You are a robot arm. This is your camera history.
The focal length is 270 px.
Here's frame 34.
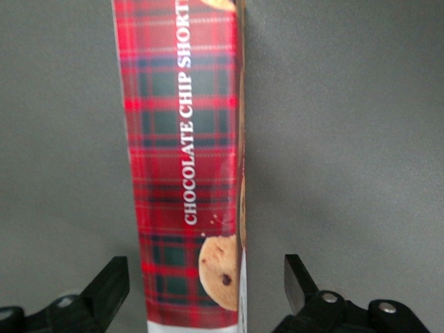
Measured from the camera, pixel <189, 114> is 10cm away.
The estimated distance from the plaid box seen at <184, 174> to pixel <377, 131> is 14cm.
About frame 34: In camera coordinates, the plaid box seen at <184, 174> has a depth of 10cm.
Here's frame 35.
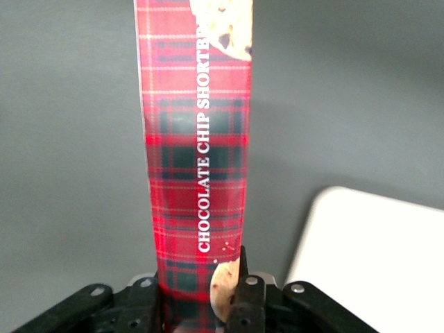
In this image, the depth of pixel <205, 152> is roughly 10cm.
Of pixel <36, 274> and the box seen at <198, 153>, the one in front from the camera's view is the box seen at <198, 153>.
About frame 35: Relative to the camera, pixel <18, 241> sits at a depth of 36cm.
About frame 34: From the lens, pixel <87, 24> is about 17cm away.
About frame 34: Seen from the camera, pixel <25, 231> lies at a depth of 20cm.
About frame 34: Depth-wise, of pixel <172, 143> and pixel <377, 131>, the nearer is pixel <172, 143>.
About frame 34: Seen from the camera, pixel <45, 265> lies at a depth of 21cm.
